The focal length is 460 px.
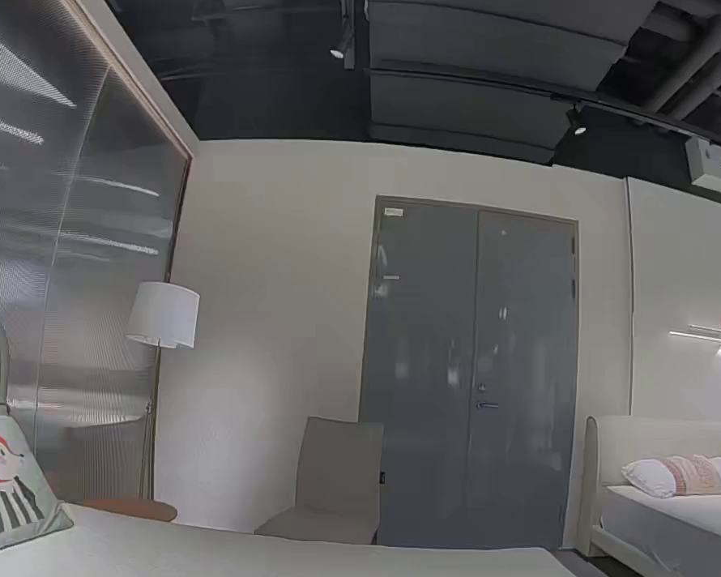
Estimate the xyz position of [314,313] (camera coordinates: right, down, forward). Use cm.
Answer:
(-29.7, 15.6, 298.6)

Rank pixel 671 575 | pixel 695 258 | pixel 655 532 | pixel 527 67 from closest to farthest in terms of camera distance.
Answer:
pixel 671 575, pixel 655 532, pixel 527 67, pixel 695 258

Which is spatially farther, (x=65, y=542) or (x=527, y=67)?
(x=527, y=67)

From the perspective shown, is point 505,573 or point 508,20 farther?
point 508,20

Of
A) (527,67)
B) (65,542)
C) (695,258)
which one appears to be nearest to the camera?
(65,542)

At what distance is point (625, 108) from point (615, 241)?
3.470 feet

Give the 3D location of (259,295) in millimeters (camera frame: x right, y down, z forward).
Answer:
(-665, 32, 3020)

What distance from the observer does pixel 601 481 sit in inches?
96.03

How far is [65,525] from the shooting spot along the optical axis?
1019mm

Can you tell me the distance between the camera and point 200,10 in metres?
3.128

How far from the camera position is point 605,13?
70.74 inches

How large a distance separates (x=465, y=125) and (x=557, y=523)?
2781 millimetres

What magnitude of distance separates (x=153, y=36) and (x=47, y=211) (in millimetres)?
2389

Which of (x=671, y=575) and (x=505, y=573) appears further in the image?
(x=671, y=575)

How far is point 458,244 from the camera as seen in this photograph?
10.168 ft

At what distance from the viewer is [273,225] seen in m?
3.152

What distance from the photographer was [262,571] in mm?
934

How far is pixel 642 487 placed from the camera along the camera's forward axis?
2.203 metres

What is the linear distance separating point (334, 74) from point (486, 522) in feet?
11.358

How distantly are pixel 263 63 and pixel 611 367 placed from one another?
11.561 ft

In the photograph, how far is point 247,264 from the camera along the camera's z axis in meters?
3.080

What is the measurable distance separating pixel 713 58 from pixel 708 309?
1.958m

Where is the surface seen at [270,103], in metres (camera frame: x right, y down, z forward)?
(-0.694, -1.454, 3.420)
